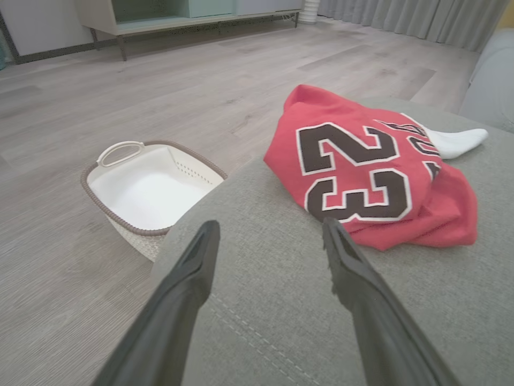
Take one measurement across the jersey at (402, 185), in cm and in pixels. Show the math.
Physical size ~ 16.8 cm
Opposite edges: (270, 144), (476, 208)
Size in the image = sqrt((476 - 270)**2 + (208 - 144)**2) = 216 px
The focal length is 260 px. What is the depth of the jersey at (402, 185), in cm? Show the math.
Distance = focal length * physical size / size in the image = 260 * 16.8 / 216 = 20.2 cm
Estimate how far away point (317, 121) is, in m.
0.227
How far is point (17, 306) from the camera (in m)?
0.496
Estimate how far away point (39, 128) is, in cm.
95.9
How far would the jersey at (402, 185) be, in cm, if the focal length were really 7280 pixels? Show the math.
Distance = focal length * physical size / size in the image = 7280 * 16.8 / 216 = 566.2 cm
